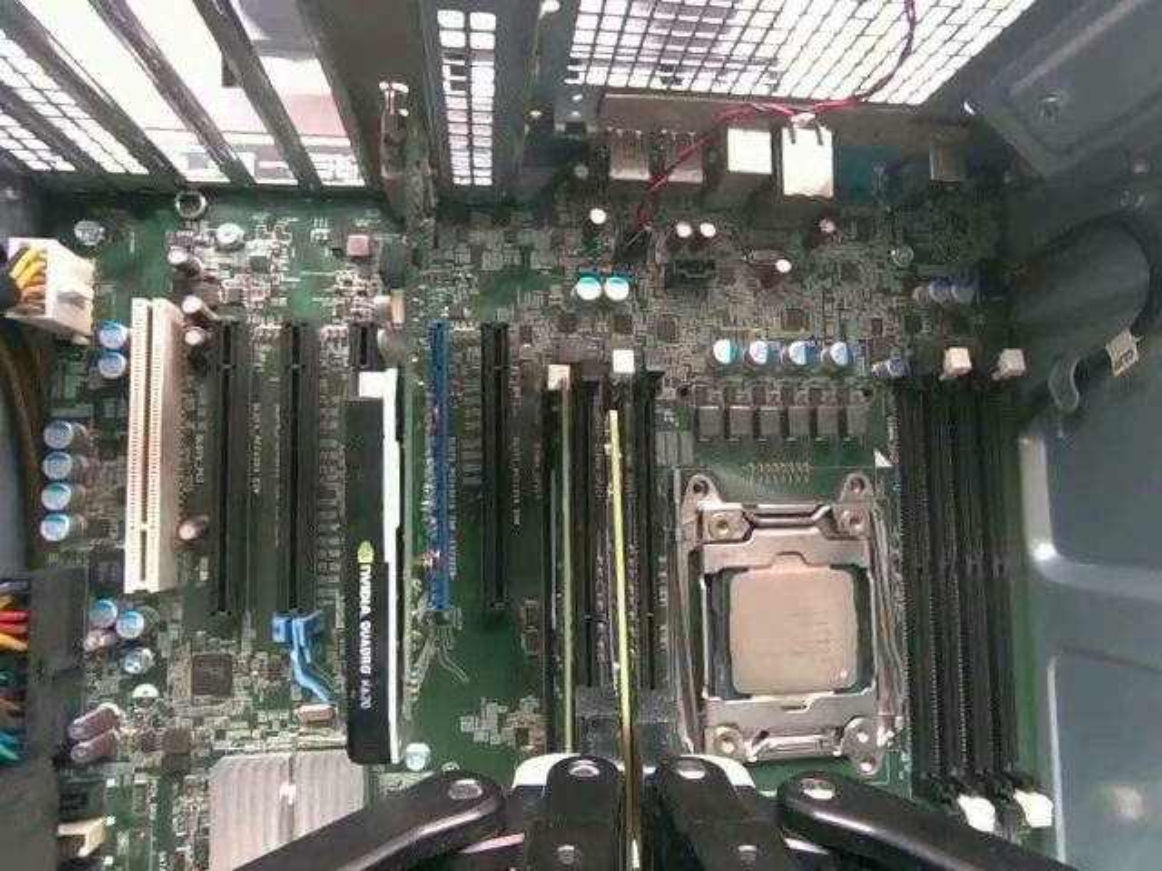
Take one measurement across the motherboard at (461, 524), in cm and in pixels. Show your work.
Physical span ≈ 27.1 cm
Edges: (53, 537), (904, 511)
Span in the image = √((904 - 53)² + (537 - 511)²) = 851 px
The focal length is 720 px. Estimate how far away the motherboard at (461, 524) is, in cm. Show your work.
Depth = focal length · physical span / span in the image = 720 · 27.1 / 851 = 22.9 cm
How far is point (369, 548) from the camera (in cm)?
15.9
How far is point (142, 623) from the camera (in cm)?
21.0
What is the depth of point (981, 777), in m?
0.24
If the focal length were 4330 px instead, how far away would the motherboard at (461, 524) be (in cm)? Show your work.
Depth = focal length · physical span / span in the image = 4330 · 27.1 / 851 = 137.9 cm
